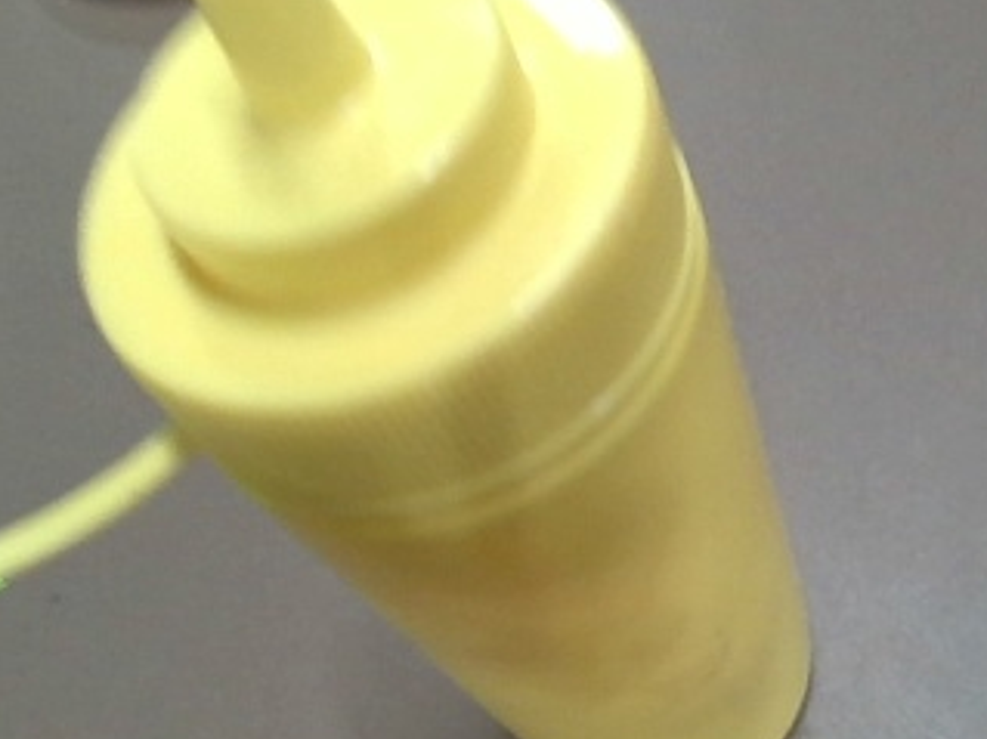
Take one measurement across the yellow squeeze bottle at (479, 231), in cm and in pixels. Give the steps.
Real span ≈ 5.6 cm
Edge pixels: (249, 486), (643, 50)
Span in pixels = √((643 − 249)² + (486 − 50)²) = 588 px
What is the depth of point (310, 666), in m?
0.273
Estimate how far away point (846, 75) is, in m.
0.321
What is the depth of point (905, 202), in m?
0.295
